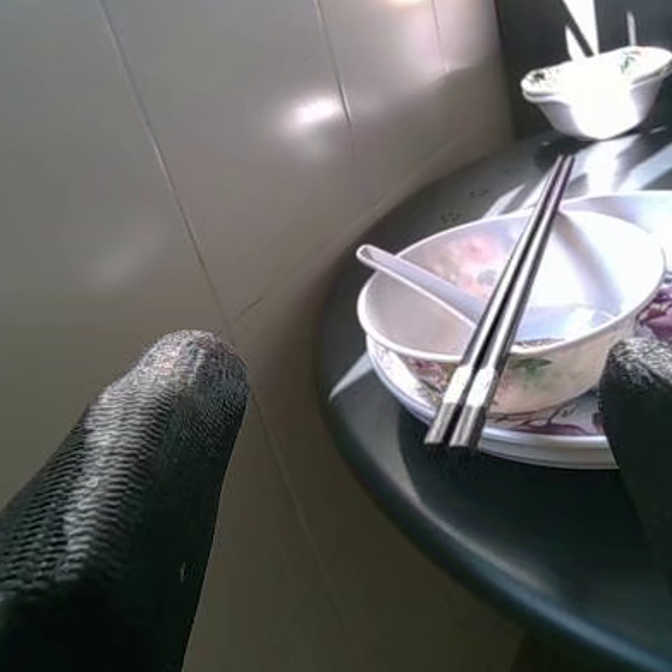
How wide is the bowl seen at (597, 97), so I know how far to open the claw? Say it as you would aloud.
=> Eleven centimetres
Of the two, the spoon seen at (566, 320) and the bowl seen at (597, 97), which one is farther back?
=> The bowl
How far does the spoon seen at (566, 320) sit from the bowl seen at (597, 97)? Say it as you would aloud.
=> Thirty-five centimetres
